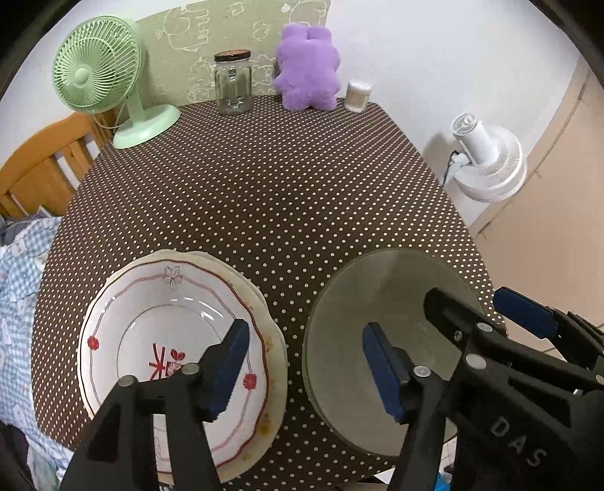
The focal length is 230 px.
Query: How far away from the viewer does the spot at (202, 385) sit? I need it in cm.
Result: 6.7 cm
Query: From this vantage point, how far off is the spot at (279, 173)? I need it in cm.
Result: 31.1 cm
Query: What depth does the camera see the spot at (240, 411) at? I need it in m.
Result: 0.130 m
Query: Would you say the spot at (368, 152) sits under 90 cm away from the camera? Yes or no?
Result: Yes
